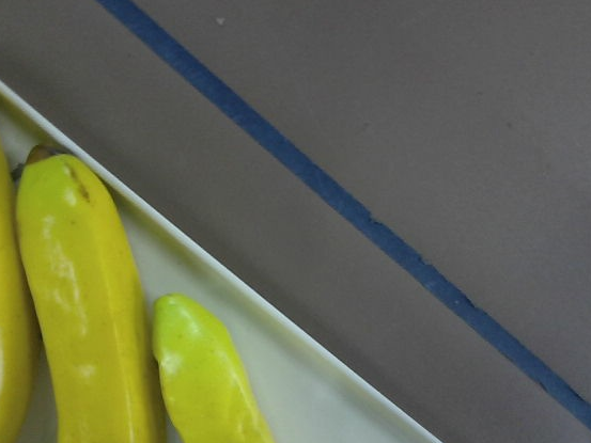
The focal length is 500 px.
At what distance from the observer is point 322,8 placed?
21.9 centimetres

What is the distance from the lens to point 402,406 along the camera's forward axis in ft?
0.74

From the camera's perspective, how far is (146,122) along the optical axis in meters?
0.20

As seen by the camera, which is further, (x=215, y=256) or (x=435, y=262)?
(x=435, y=262)

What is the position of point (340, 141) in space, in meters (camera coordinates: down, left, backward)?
(-0.036, -0.020, -0.221)

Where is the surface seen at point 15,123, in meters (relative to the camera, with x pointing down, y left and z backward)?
(-0.039, 0.110, -0.191)

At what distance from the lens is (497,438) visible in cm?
23.7

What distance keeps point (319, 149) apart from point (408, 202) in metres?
0.05

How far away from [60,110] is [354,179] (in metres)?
0.13

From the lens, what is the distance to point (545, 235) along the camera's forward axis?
24.2 cm

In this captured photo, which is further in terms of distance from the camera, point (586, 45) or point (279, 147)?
point (586, 45)

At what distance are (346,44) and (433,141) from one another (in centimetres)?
5.9

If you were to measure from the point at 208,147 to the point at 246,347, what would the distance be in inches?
3.39

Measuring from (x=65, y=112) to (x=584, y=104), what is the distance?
0.24 metres

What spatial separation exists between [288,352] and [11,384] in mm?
105

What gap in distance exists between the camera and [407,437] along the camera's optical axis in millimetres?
225

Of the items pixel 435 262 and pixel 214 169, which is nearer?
pixel 214 169

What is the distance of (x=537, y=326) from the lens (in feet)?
0.79

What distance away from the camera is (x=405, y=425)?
22.2 cm

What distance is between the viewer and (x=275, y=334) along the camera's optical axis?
21.2cm

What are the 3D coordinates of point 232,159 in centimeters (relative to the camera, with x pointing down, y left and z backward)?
(-2.6, 2.7, -21.1)
